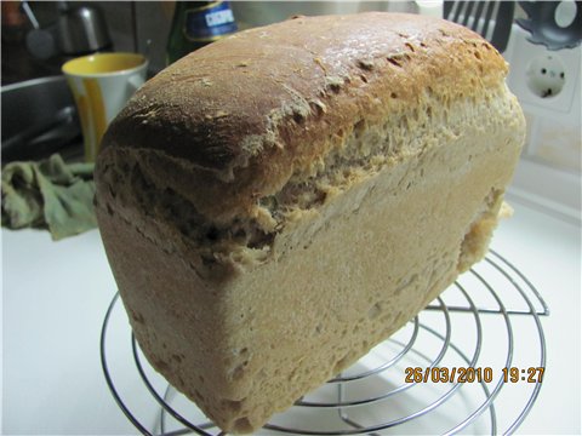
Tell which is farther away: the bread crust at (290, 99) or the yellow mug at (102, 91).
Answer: the yellow mug
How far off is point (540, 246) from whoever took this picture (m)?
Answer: approx. 0.702 m
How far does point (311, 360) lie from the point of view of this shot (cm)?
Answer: approx. 51.2 cm
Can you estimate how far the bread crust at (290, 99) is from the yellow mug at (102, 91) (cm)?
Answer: approx. 35.1 cm
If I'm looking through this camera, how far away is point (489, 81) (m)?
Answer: approx. 0.532 m
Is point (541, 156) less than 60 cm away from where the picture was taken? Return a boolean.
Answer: false
